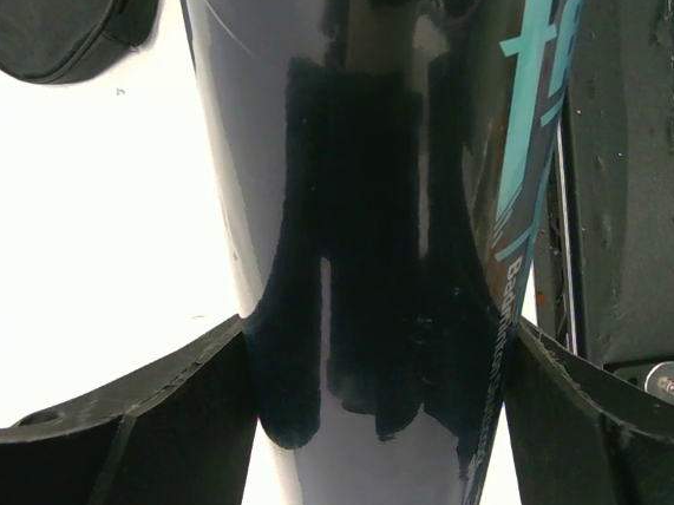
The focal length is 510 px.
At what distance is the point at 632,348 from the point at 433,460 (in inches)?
9.61

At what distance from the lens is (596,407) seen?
7.5 centimetres

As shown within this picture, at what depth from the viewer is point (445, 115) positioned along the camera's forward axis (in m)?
0.072

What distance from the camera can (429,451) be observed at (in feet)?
0.352

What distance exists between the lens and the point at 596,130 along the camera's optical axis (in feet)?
0.928

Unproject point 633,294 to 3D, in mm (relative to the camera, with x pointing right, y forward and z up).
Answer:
(180, 290, -25)

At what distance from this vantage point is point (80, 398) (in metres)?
0.091

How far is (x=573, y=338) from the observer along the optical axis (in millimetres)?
299

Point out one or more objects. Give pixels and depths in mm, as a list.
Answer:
- tube (374, 151): 75 mm
- bag (32, 21): 285 mm

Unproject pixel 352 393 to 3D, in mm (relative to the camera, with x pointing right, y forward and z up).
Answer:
(3, 100, -28)

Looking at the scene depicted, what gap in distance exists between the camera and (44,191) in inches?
12.15

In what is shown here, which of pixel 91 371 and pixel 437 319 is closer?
pixel 437 319

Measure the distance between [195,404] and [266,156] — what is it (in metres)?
0.052

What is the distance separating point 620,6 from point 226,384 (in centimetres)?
29.8

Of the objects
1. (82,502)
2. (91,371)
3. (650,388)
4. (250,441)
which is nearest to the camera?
(82,502)

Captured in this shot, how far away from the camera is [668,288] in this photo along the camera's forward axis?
28.7cm

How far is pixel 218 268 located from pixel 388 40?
25.4 centimetres

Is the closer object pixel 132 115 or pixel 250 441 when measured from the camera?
pixel 250 441
